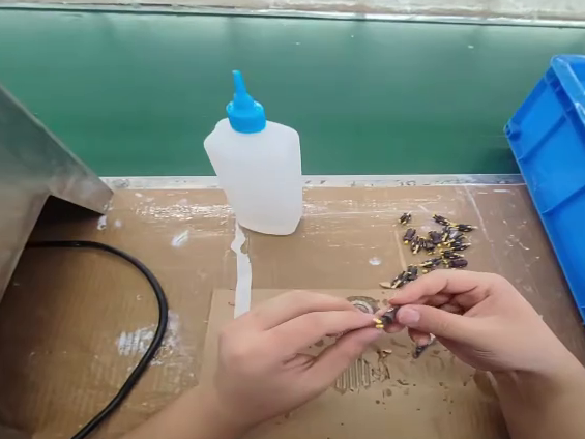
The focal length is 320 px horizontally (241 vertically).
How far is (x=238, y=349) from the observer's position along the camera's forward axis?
0.566 ft

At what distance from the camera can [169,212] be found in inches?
17.10

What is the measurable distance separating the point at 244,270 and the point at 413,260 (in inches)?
7.76

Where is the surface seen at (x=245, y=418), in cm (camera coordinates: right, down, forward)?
(-3.2, 16.7, 17.9)

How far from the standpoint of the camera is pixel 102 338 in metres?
0.319

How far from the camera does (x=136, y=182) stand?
1.582 feet

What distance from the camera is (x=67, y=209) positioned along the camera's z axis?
443 mm

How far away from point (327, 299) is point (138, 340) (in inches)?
8.73

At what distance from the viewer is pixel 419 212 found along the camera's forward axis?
0.417m

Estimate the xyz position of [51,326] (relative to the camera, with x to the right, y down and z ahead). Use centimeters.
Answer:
(-24.4, 14.5, 33.4)

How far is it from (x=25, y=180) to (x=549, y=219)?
551 millimetres

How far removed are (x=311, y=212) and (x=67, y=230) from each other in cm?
28.7

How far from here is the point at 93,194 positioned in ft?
1.402

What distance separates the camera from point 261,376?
0.166 m

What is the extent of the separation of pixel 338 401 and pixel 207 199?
13.72 inches

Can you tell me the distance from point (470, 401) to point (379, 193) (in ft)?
1.116

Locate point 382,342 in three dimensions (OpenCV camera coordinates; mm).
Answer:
(89, 160, 287)

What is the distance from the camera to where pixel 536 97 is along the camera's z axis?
0.448m
